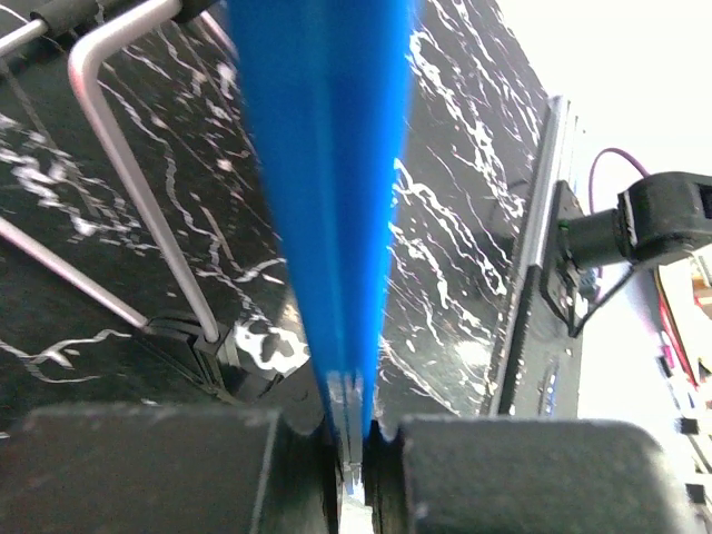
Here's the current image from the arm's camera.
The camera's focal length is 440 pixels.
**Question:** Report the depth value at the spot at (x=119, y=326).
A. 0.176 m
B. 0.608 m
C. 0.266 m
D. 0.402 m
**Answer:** A

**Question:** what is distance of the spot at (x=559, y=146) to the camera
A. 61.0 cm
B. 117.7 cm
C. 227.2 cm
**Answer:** A

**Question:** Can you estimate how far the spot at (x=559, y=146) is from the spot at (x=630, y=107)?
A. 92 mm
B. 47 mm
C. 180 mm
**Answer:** C

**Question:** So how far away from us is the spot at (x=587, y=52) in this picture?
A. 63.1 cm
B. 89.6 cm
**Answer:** A

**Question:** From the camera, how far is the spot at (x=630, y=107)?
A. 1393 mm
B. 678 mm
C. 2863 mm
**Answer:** B

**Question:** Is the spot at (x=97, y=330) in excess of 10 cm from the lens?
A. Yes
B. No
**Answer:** A

